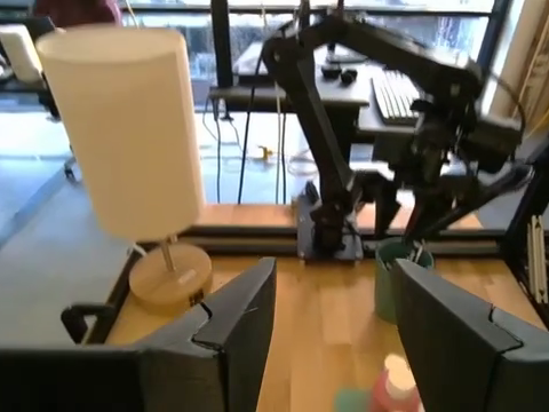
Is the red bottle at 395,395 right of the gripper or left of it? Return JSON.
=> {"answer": "right"}
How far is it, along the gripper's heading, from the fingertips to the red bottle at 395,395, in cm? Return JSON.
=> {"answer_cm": 17.6}
